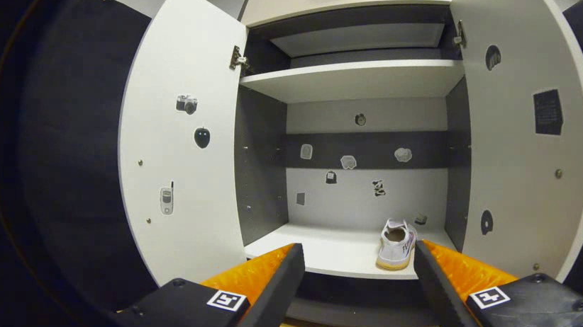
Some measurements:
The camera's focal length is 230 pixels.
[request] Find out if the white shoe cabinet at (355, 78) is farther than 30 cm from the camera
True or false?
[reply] True.
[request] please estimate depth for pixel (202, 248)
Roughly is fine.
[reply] 39 cm.
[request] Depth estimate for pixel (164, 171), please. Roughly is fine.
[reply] 33 cm.
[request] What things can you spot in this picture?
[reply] Open cabinet, shoe, stickers, gripper fingers
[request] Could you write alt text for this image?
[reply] A white shoe inside an open cabinet, seen from behind a gripper's orange fingers.
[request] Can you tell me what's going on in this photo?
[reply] A gripper with orange fingers faces an open white cabinet decorated with small stickers, with a white shoe sitting on its lower shelf.
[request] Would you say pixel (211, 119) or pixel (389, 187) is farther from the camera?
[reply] Pixel (389, 187).
